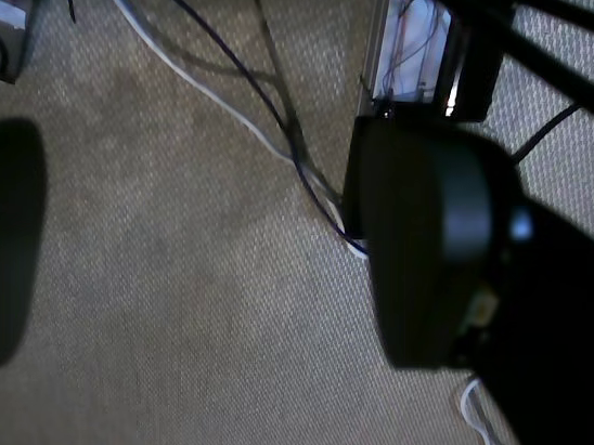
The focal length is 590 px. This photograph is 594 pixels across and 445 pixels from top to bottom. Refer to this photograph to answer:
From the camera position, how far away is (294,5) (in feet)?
1.676

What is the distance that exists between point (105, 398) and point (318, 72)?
49.4 centimetres

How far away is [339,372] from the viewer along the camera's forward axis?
0.745 metres

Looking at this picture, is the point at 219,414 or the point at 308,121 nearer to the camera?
the point at 308,121

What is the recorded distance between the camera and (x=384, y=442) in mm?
815

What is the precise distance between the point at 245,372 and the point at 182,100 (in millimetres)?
356

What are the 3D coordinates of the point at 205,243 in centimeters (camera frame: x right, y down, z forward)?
(-10.0, 2.2, 63.2)

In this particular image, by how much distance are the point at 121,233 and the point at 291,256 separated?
18.5 centimetres

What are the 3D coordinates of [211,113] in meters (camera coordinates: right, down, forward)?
(-0.083, -0.106, 0.557)

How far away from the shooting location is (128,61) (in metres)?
0.526

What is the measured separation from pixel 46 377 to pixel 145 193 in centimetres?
30.4

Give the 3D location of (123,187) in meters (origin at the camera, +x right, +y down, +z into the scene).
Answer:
(-0.180, -0.036, 0.591)

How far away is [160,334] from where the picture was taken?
27.29 inches

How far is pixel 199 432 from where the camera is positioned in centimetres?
78.4

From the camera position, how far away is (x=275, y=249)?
644 millimetres

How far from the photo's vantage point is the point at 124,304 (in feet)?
2.187

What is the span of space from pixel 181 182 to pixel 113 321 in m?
0.203

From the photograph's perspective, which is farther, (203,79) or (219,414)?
(219,414)

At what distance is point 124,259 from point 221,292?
11.6cm

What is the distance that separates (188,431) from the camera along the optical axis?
78.3 cm
